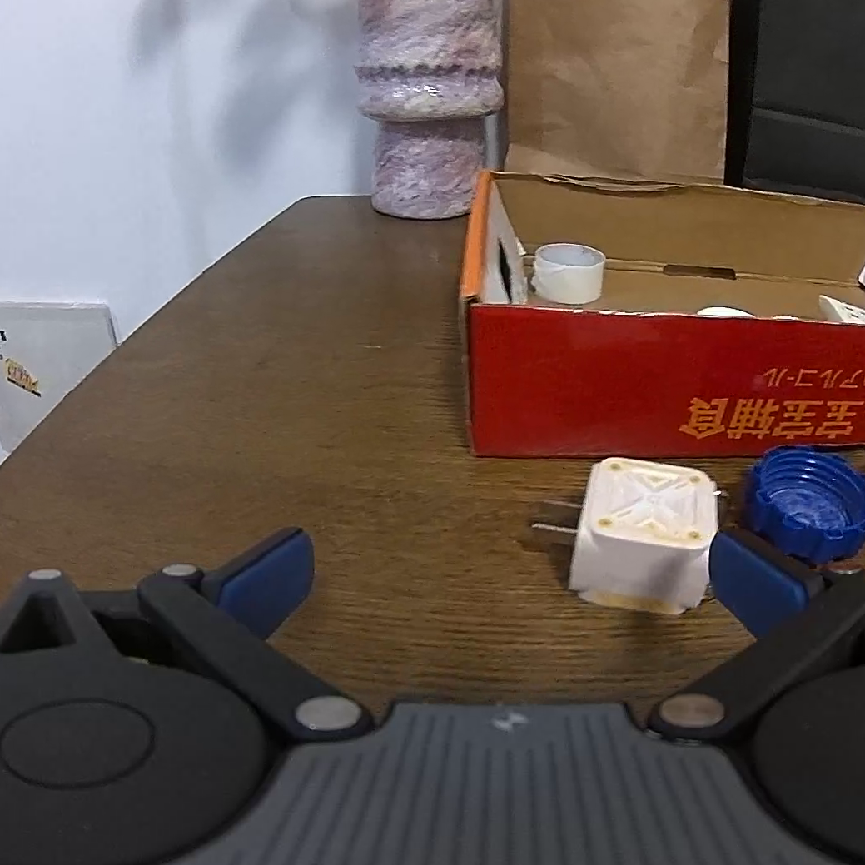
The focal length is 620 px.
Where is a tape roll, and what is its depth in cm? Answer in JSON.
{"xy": [571, 271], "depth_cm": 38.3}
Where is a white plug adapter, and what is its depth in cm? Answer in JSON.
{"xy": [642, 532], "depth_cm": 18.0}
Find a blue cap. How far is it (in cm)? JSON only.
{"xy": [812, 503], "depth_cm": 22.4}
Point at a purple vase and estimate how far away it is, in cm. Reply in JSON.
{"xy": [430, 82], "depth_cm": 47.3}
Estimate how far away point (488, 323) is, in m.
0.223
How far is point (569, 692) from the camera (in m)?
0.166
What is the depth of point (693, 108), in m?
0.511
